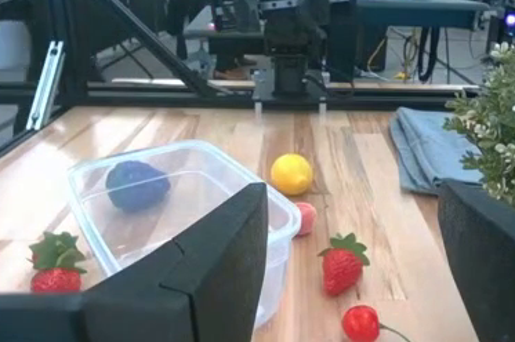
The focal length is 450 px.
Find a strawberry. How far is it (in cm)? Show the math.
Position in the image: (345, 258)
Opposite edges: (342, 238), (348, 287)
Apparent span = √((348 − 342)² + (287 − 238)²) = 49 px
True span ≈ 3.7 cm
Depth = focal length × true span / apparent span = 450 × 3.7 / 49 = 34.0 cm
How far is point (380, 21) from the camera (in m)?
1.231
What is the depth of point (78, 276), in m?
0.323
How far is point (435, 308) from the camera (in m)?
0.333
